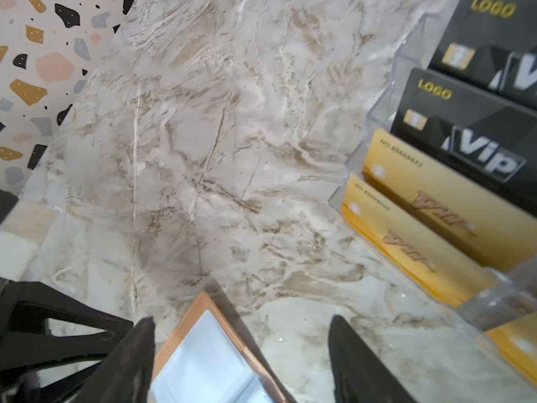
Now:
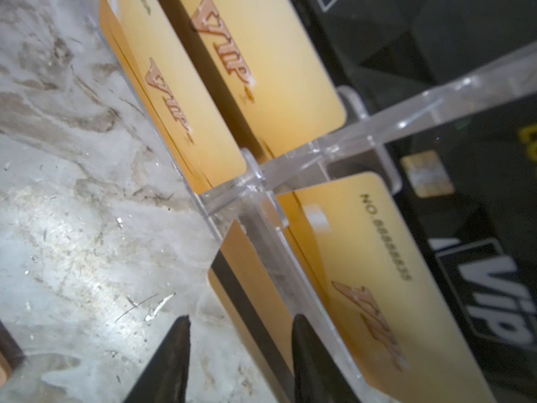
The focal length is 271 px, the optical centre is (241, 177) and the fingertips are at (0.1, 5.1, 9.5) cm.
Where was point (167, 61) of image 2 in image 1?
[404, 228]
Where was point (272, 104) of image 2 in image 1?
[492, 236]
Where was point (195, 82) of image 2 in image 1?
[431, 235]
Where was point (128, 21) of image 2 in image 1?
[366, 214]
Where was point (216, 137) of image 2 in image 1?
[460, 265]
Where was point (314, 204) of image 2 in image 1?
out of view
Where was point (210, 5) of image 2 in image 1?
[426, 196]
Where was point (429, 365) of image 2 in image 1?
out of view
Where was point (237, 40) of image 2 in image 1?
[452, 208]
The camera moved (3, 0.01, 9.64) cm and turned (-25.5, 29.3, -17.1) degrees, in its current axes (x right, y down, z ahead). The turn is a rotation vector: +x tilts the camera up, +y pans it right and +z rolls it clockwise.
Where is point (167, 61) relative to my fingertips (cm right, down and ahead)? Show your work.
Same point in image 1: (404, 228)
Lens distortion: small
With the camera's turn undone = (404, 228) rotated by (25.5, -29.3, 17.1) degrees = (247, 126)
Shift in x = 247 - 167 = 80 px
Pixels from centre = 247 - 241 = 6 px
Depth = (focal length * move right - pixels from centre * move ahead) / shift = (271 * 3 - 6 * 9.64) / 80 = (813 - 57.84) / 80 = 755.16 / 80 = 9.4 cm
Right of the camera ≈ -2.6 cm
Down from the camera ≈ -3.7 cm
Offset = (right, down, depth) - fingertips = (-2.6, -3.7, 9.4) - (0.1, 5.1, 9.5) = (-2.7, -8.8, -0.1) cm
Between the fingers? no
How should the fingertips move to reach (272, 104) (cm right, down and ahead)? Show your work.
Same point in image 1: (492, 236)
Lens distortion: small, but non-square pixels can throw off triangulation
Estimated depth ≈ 7.8 cm
Right of the camera = (x - centre x) * depth / focal length = (272 - 241) * 7.8 / 271 = 0.9 cm
Down from the camera = (y - centre y) * depth / focal length = (104 - 177) * 7.8 / 271 = -2.1 cm
Offset = (right, down, depth) - fingertips = (0.9, -2.1, 7.8) - (0.1, 5.1, 9.5) = (0.8, -7.2, -1.7) cm
Between the fingers? no
